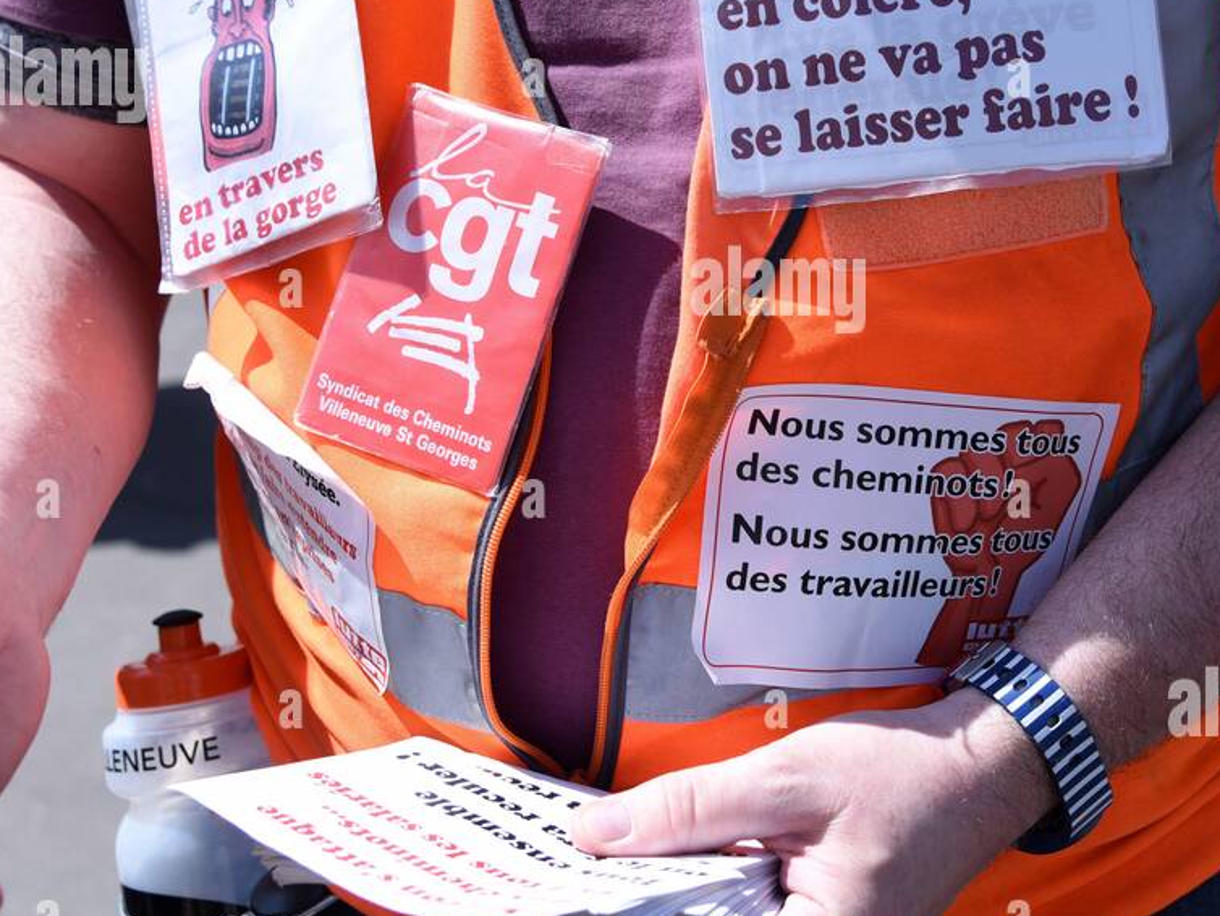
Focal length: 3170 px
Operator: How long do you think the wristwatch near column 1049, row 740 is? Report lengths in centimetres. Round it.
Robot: ~6 centimetres
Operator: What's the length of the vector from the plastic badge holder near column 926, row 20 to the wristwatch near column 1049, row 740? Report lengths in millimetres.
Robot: ~222 millimetres
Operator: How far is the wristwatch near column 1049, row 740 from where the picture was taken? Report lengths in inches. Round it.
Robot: ~38 inches
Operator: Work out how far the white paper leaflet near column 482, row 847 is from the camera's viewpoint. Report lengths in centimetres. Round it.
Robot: ~94 centimetres
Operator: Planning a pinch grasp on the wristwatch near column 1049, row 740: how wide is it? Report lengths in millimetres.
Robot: ~16 millimetres
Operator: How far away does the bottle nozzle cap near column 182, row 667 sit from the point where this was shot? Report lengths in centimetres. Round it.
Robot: ~111 centimetres
